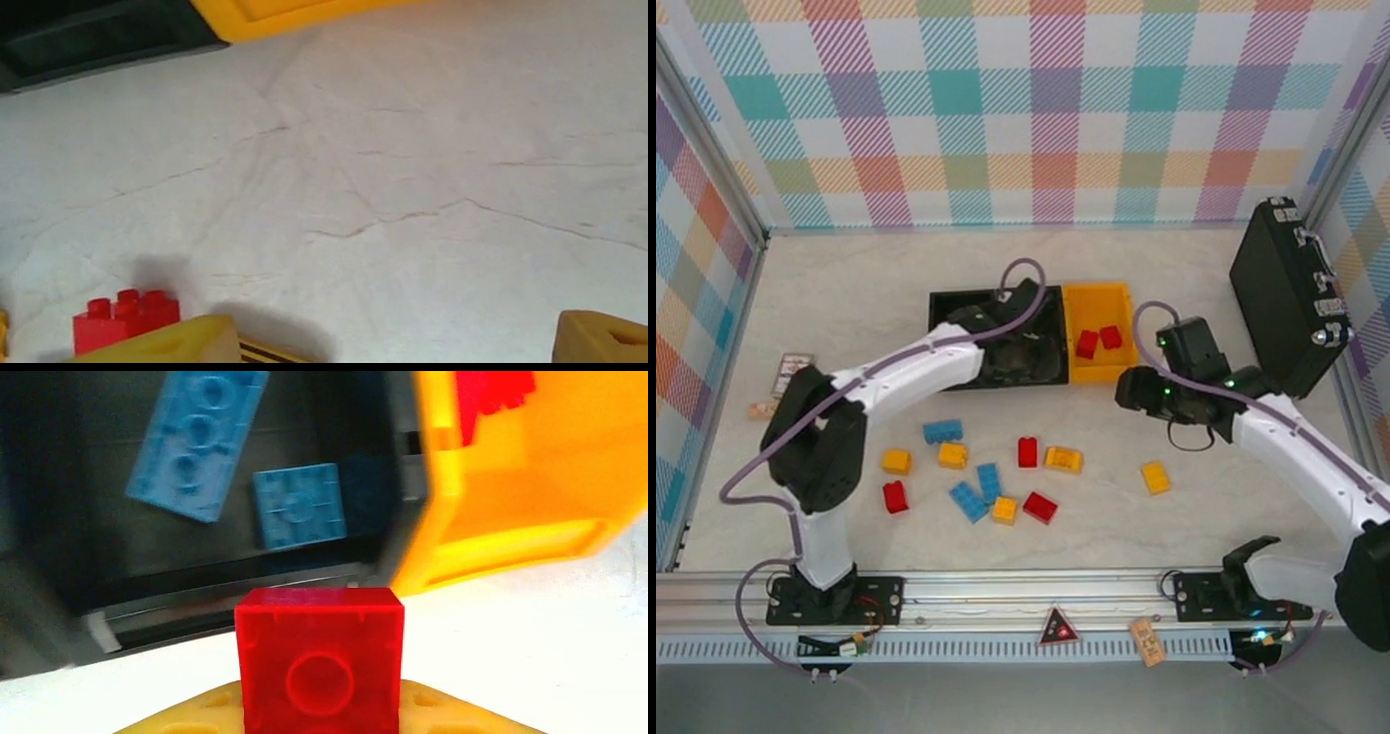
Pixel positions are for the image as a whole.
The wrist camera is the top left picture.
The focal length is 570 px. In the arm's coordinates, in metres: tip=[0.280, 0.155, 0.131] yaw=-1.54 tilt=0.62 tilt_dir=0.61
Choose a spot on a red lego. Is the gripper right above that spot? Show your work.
Red lego: pixel (125, 319)
Going straight down, the gripper lands at: (515, 242)
Gap right in the image ≈ -0.155 m
Gap up in the image ≈ -0.034 m
Image right, in the arm's axes = (cos(yaw), sin(yaw)) = (cos(-1.54), sin(-1.54)) = (0.031, -1.000)
Image up, in the arm's axes = (-sin(yaw), cos(yaw)) = (1.000, 0.031)
Move = gap right × image right + gap up × image up = -0.155 × (0.031, -1.000) + (-0.034) × (1.000, 0.031) = (-0.039, 0.154) m
Target = tip + move = (0.280, 0.155) + (-0.039, 0.154) = (0.241, 0.309) m
Length of the move = √((-0.039)² + 0.154²) = 0.159 m
Lined up (within 0.02 m)? 0.159 ≥ 0.02, so no
